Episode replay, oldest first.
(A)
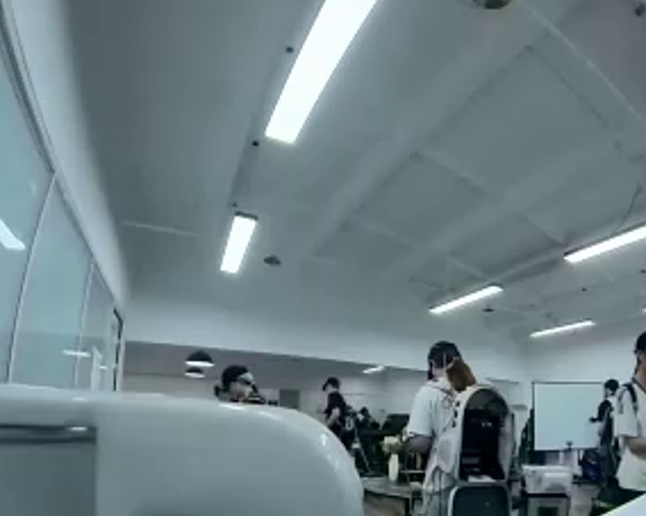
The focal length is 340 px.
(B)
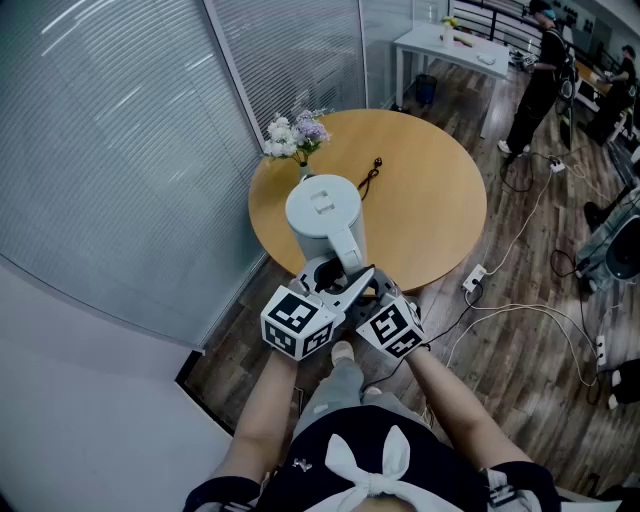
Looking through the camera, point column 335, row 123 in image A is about 10.5 feet away.
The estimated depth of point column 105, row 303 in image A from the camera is 9.7 feet.
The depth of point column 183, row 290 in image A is 14.8 feet.
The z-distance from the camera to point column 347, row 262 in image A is 17.1 feet.
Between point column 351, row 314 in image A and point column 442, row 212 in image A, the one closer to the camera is point column 442, row 212 in image A.
